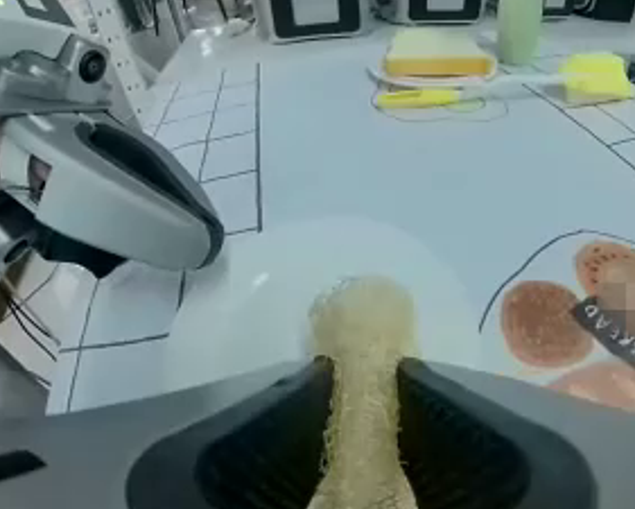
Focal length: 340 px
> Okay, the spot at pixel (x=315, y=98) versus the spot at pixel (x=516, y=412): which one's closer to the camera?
The spot at pixel (x=516, y=412)
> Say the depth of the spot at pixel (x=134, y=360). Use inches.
7.3 inches
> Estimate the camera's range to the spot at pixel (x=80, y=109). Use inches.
6.1 inches
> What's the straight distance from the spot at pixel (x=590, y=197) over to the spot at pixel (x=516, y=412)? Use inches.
8.4 inches
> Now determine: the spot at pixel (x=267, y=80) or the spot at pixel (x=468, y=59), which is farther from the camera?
The spot at pixel (x=267, y=80)
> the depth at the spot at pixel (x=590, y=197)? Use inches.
7.7 inches
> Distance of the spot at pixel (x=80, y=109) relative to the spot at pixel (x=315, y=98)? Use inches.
9.9 inches
